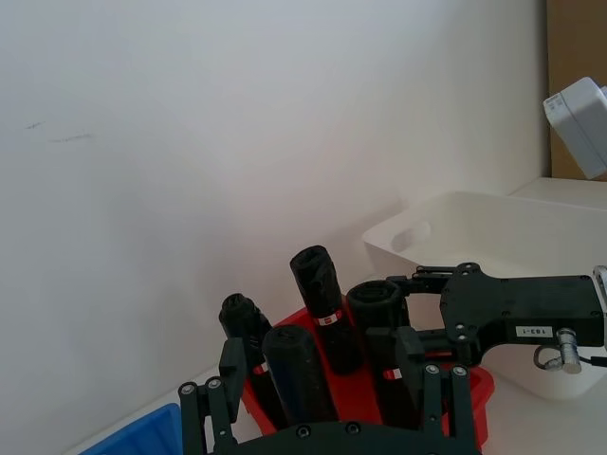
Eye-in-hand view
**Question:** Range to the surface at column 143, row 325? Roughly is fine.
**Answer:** 48 cm.

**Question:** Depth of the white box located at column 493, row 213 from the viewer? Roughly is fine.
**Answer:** 54 cm.

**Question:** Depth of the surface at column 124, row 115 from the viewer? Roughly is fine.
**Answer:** 43 cm.

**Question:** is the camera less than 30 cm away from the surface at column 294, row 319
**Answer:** No.

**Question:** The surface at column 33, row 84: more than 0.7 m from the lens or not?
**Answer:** No.

